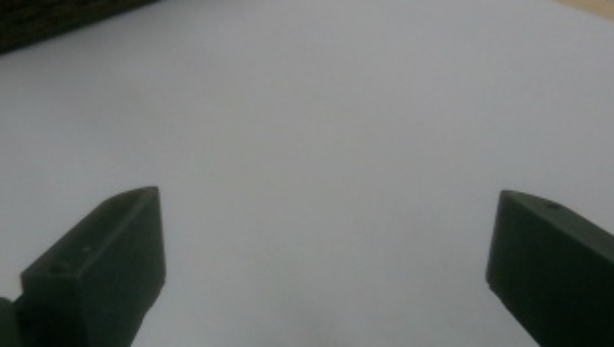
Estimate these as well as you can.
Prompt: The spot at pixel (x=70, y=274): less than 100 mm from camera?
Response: yes

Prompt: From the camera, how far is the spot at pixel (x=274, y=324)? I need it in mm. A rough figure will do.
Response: 179 mm

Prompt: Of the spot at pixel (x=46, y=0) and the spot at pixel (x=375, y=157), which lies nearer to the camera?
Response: the spot at pixel (x=375, y=157)

